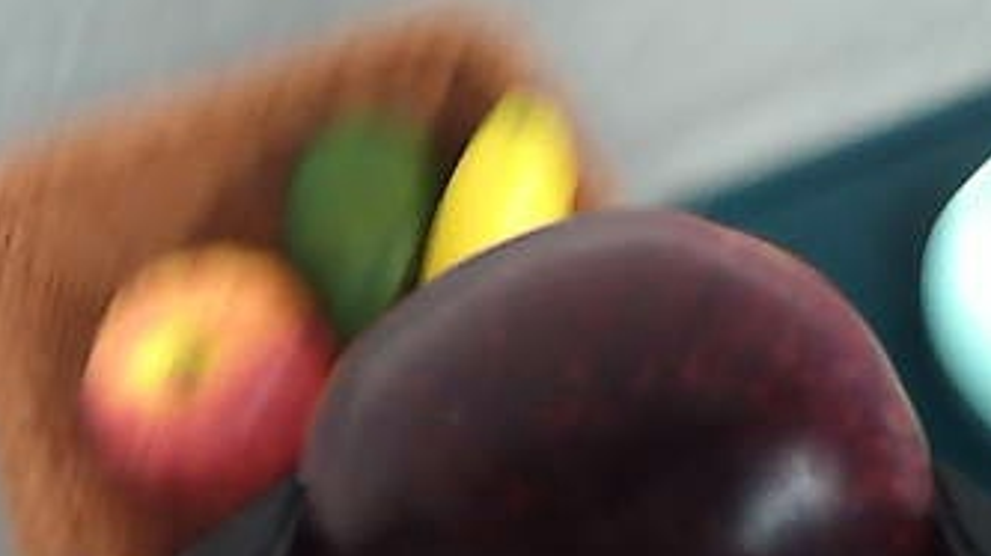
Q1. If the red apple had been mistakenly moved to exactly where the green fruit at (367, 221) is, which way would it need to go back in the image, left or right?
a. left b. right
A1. a

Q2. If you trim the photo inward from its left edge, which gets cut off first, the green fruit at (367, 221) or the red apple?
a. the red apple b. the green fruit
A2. a

